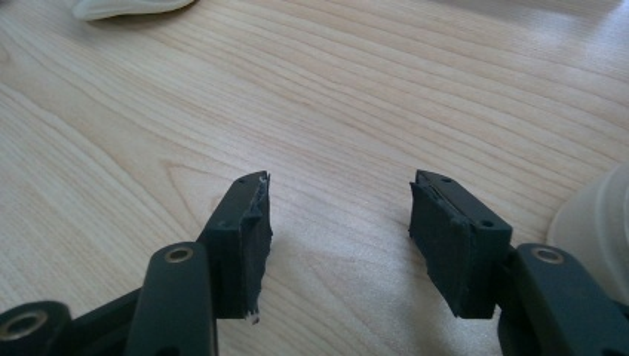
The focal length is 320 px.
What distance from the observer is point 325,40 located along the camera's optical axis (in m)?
0.17

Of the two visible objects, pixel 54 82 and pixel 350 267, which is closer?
pixel 350 267

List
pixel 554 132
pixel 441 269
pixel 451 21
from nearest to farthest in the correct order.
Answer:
pixel 441 269, pixel 554 132, pixel 451 21

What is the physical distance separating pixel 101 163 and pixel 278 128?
0.08m

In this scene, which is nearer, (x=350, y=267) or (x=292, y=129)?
(x=350, y=267)

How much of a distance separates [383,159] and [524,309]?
0.07 m

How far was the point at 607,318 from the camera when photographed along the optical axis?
0.05 metres

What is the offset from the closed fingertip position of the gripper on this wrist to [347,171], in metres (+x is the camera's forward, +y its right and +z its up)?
(0.012, 0.004, 0.011)

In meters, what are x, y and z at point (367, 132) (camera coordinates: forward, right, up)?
(0.133, 0.022, 0.019)

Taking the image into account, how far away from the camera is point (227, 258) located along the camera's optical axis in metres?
0.07

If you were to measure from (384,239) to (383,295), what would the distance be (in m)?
0.02

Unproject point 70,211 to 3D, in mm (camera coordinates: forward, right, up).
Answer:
(128, -97, -13)

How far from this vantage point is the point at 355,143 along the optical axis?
13.1 centimetres

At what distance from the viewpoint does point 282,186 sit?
0.407 ft

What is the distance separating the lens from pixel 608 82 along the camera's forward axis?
13.6cm

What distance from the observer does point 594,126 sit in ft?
0.41

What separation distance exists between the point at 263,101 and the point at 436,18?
0.339 feet

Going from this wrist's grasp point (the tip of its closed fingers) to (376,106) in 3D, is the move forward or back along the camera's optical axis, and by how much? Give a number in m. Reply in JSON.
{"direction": "forward", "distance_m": 0.029}

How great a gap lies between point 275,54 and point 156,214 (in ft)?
0.32

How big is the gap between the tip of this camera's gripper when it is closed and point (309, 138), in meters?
0.04

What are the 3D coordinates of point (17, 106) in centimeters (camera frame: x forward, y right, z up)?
(16.5, -15.2, 3.7)

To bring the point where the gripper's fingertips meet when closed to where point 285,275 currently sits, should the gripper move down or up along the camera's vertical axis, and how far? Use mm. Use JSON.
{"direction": "down", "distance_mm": 23}

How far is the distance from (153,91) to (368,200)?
0.12m

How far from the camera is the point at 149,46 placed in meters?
0.18

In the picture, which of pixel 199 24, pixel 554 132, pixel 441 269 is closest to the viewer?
pixel 441 269

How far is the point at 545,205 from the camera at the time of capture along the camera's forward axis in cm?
10.9
